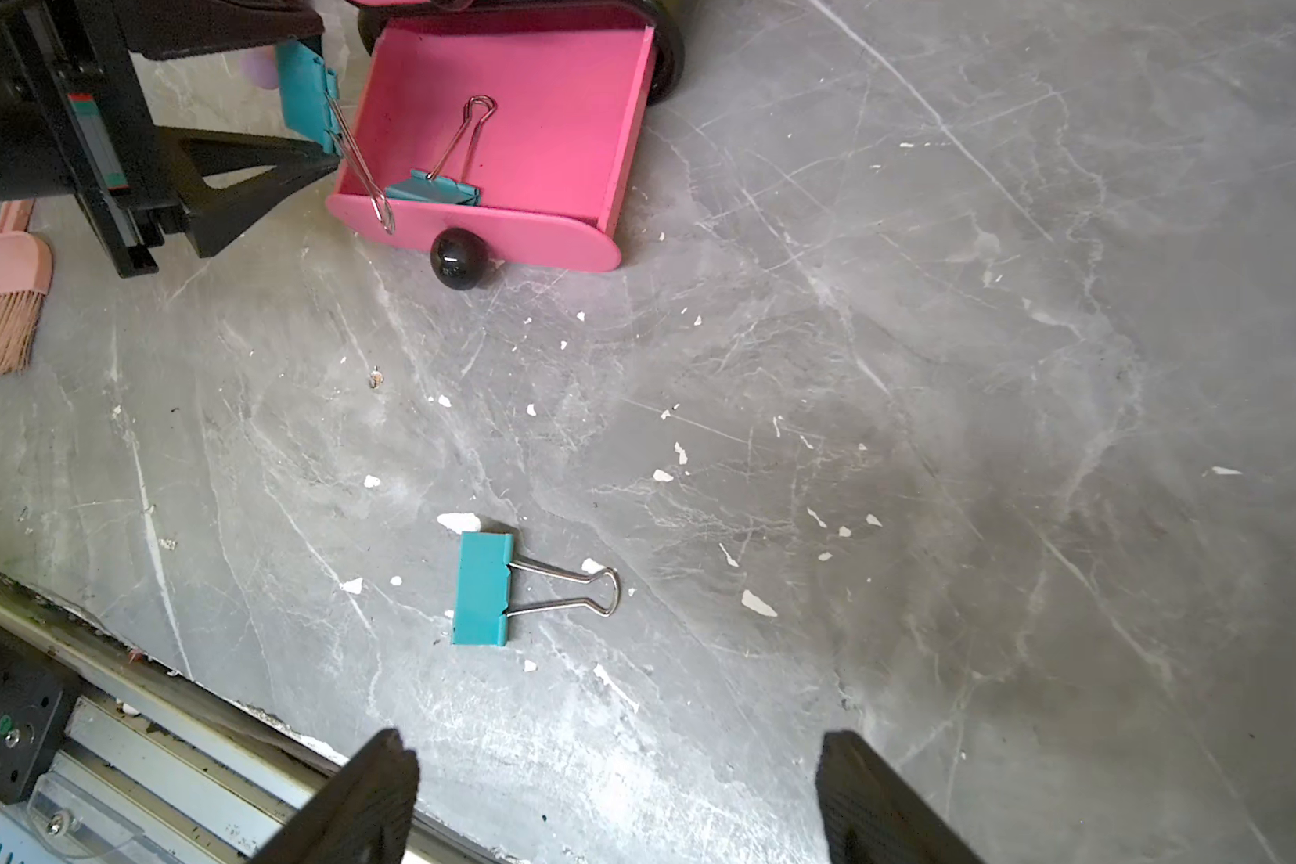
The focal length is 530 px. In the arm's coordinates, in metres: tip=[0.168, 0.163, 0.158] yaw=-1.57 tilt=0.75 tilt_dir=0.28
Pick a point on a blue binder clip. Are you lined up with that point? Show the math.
Blue binder clip: pixel (489, 563)
Spot straight below the gripper: (695, 666)
Offset right in the image ≈ -0.098 m
Offset up in the image ≈ 0.043 m
Image right, in the arm's axes = (cos(yaw), sin(yaw)) = (cos(-1.57), sin(-1.57)) = (0.001, -1.000)
Image up, in the arm's axes = (-sin(yaw), cos(yaw)) = (1.000, 0.001)
Move = offset right * image right + offset up * image up = -0.098 * (0.001, -1.000) + 0.043 * (1.000, 0.001) = (0.043, 0.098) m
Target = tip + move = (0.168, 0.163) + (0.043, 0.098) = (0.211, 0.261) m
Distance to move = sqrt(0.043^2 + 0.098^2) = 0.107 m
Lined up (within 0.02 m)? 0.107 >= 0.02, so no
